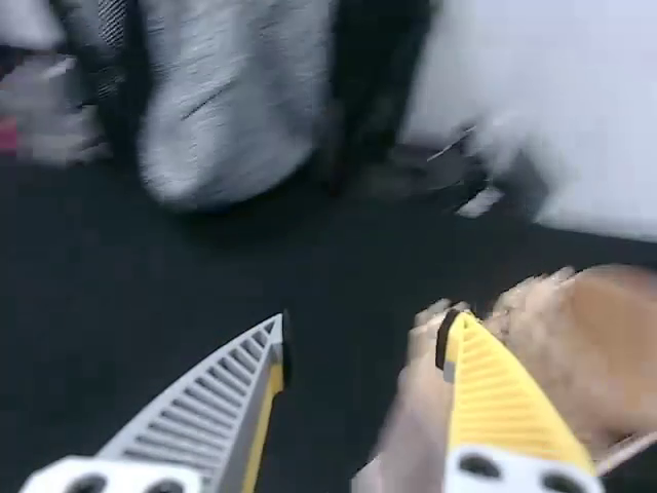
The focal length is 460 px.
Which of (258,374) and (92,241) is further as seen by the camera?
(92,241)

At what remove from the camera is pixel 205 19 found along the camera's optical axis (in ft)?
1.381

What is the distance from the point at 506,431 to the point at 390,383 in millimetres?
311

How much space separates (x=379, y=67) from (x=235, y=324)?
422mm

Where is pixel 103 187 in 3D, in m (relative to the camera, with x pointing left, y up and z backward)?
(0.245, 0.065, -0.509)

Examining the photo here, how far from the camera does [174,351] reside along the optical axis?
38.3 cm

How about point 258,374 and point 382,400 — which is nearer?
point 258,374

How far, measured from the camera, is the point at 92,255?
44.2 centimetres

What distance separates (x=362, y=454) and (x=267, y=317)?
0.456 feet

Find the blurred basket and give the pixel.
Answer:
(576,338)

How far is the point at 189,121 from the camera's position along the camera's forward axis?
0.474m

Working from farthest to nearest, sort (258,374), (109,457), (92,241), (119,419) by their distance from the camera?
(92,241), (119,419), (258,374), (109,457)

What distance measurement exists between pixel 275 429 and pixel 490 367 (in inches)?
10.82

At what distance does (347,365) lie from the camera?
1.283 feet

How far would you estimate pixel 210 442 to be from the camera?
0.084 metres

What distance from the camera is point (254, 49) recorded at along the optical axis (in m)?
0.433

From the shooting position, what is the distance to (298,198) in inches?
21.21

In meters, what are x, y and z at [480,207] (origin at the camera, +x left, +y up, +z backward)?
(-0.189, 0.048, -0.572)
